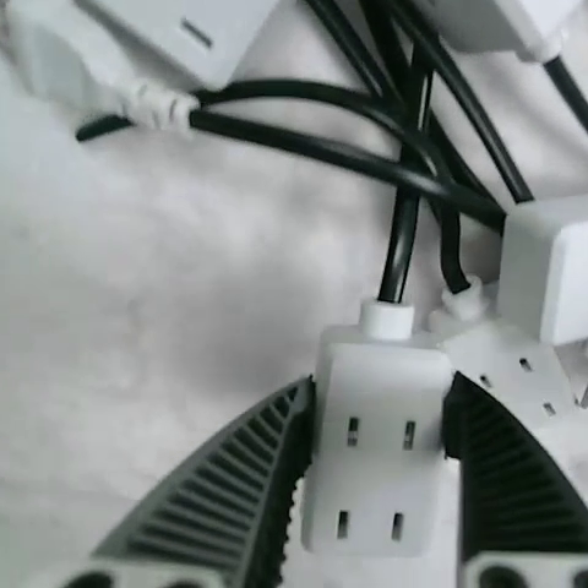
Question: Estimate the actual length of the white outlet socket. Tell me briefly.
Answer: A ruler laid along the white outlet socket would read about 5.7 cm.

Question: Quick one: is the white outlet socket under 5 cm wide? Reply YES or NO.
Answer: YES.

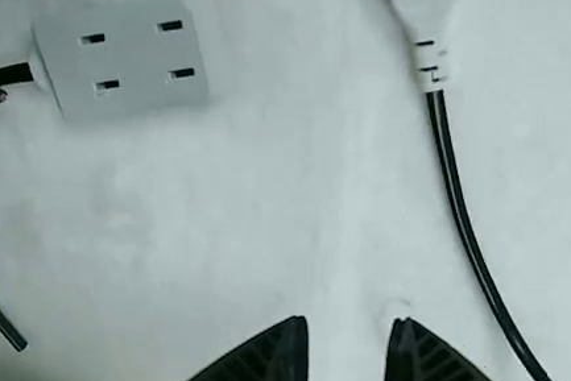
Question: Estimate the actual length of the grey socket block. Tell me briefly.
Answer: A ruler laid along the grey socket block would read about 4.3 cm.

